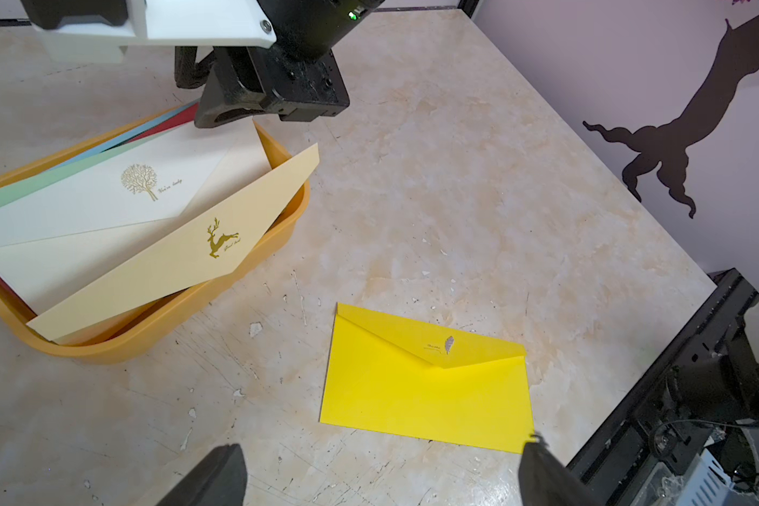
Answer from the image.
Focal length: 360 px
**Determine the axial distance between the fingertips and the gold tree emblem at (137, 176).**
0.213 m.

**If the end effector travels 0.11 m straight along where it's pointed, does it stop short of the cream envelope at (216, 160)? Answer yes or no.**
Yes.

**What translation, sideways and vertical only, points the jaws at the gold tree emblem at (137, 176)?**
Left 0.181 m, then up 0.017 m.

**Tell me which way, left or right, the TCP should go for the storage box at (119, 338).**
Left.

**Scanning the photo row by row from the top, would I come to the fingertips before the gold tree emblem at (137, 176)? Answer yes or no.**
No.

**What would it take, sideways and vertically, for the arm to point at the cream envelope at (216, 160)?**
Left 0.136 m, then up 0.019 m.

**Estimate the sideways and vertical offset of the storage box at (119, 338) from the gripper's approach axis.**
Left 0.174 m, then down 0.068 m.

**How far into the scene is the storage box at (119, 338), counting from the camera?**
0.248 m.

